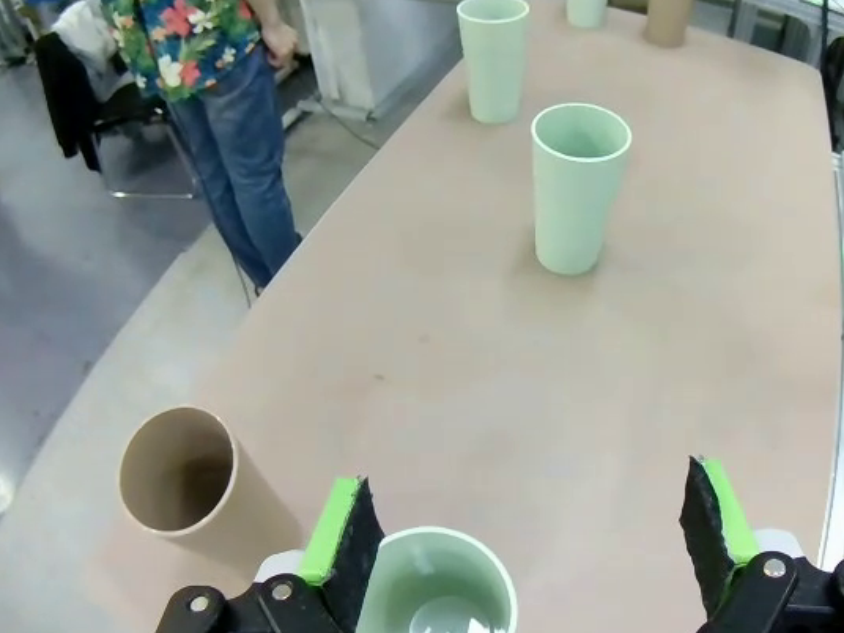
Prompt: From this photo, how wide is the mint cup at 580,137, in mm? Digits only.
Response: 76

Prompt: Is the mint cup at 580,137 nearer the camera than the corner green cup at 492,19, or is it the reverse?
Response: mint cup

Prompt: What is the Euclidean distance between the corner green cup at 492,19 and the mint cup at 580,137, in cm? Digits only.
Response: 27.6

